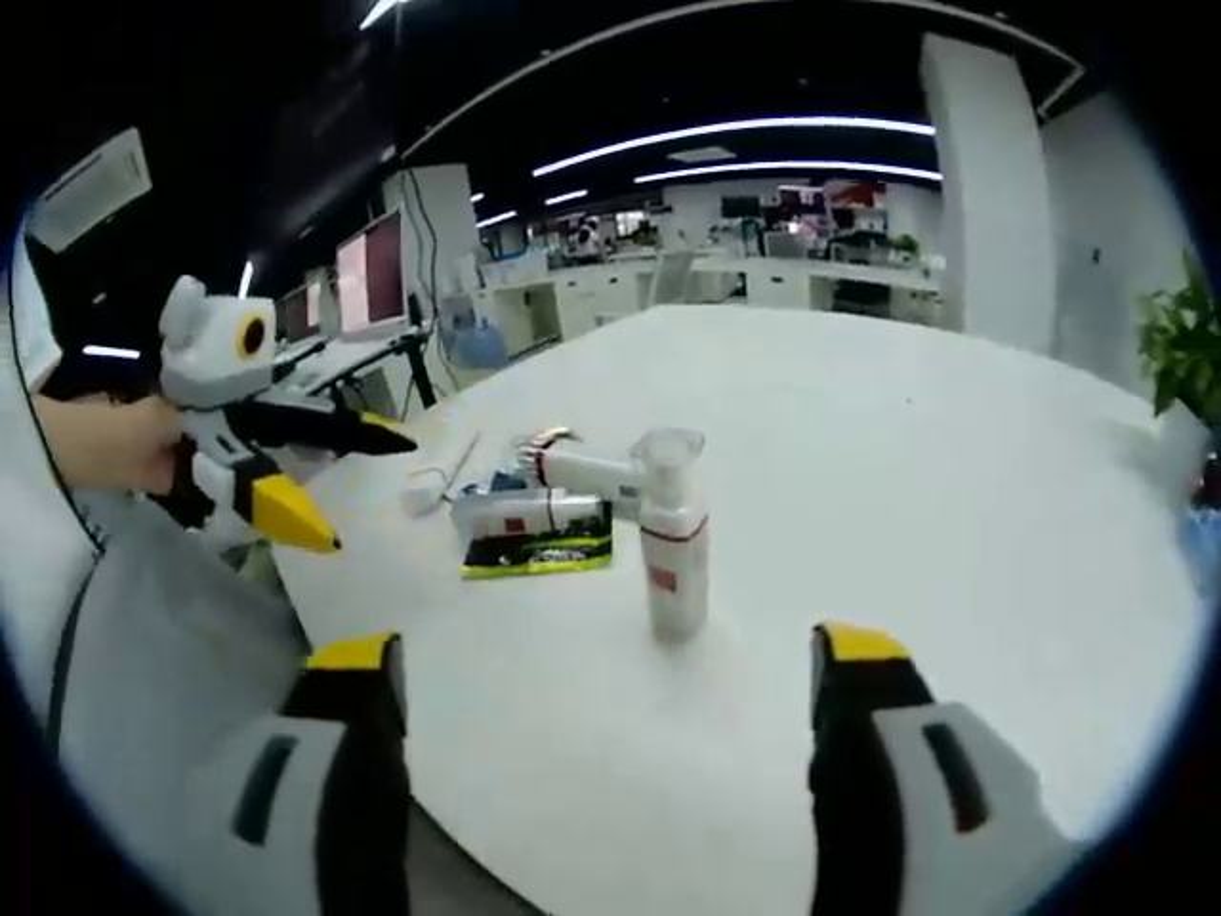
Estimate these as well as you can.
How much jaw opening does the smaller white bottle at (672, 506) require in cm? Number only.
3.2

